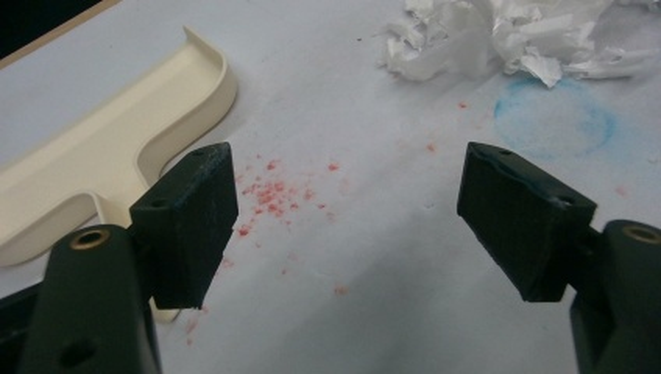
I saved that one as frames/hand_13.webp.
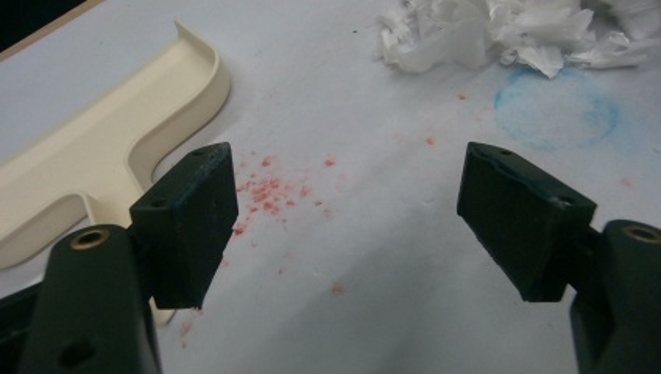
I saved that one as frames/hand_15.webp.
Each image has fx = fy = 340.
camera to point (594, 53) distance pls Maybe 15.1 cm.
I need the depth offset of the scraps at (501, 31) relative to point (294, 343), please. by 5.3 cm
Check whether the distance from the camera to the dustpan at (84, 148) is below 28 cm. Yes
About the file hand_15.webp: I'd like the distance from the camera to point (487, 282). Looks like 11.4 cm.
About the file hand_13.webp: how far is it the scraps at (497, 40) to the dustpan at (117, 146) Around 23.0 cm.
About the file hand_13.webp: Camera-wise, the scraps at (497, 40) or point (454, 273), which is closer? Going with point (454, 273).
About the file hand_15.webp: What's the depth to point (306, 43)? Depth: 21.2 cm.
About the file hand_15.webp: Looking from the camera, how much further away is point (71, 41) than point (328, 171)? Point (71, 41) is farther by 14.7 cm.
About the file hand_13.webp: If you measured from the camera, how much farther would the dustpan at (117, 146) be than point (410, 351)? About 9.7 cm further away.
